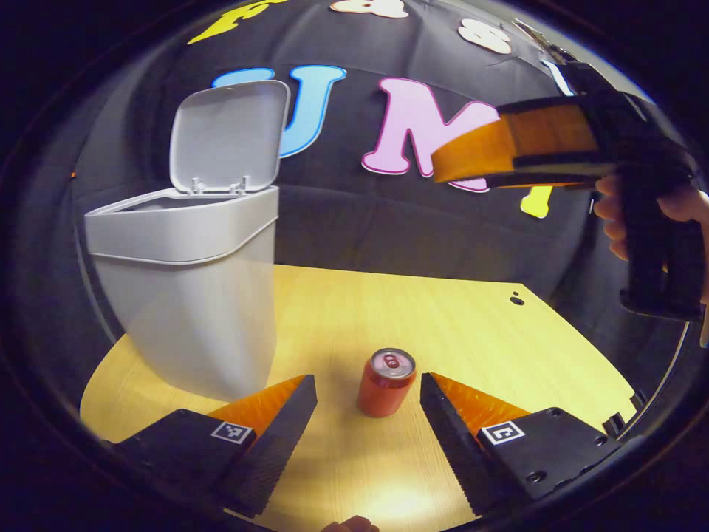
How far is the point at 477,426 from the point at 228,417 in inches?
4.54

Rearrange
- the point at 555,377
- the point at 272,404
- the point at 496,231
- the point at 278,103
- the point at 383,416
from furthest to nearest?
1. the point at 496,231
2. the point at 555,377
3. the point at 383,416
4. the point at 278,103
5. the point at 272,404

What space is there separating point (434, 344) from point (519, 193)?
21.49 inches

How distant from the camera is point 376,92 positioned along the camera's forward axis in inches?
16.41

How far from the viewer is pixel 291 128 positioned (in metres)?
0.458

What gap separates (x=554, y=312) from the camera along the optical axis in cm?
56.8

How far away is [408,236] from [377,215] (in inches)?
4.42

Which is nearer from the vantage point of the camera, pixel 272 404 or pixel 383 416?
pixel 272 404

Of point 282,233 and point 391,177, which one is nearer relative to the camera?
point 391,177

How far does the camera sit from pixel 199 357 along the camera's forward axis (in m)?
0.196

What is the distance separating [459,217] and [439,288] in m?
0.244

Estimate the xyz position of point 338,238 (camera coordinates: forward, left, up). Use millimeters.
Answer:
(646, 44, 87)

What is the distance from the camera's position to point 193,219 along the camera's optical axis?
0.135 m

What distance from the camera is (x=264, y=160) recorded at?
286 mm

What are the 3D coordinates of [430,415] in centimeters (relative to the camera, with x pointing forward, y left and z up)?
(10.7, -4.3, -10.0)

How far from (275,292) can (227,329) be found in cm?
37.9

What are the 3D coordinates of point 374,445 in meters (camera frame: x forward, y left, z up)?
(0.228, -0.021, -0.273)

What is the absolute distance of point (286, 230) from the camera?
0.626m

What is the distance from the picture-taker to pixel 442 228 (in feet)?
2.058

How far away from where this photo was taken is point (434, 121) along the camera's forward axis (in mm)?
452

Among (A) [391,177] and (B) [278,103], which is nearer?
(B) [278,103]

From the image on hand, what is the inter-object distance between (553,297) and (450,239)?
61.3 cm

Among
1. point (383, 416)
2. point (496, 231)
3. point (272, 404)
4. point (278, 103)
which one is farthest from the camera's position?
point (496, 231)
